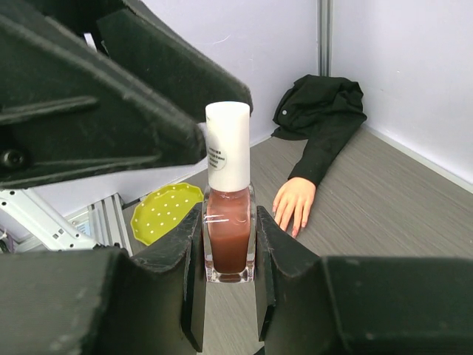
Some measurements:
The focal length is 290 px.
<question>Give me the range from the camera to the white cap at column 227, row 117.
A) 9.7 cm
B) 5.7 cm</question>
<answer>A</answer>
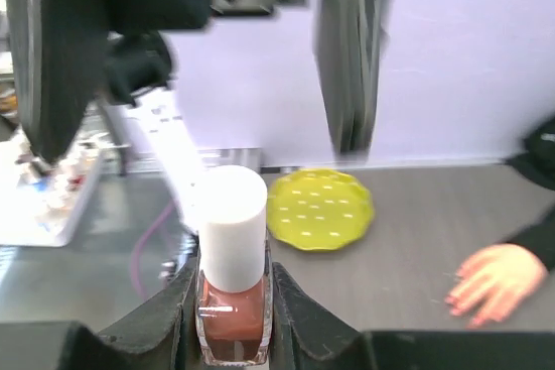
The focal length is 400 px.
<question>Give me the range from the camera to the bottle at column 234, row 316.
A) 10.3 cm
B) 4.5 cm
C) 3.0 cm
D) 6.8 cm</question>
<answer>A</answer>
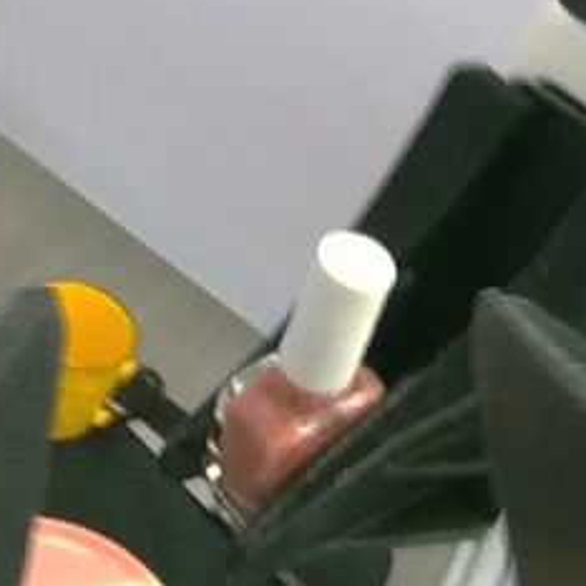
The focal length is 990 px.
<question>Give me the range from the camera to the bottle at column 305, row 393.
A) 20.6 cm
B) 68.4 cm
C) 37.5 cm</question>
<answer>A</answer>
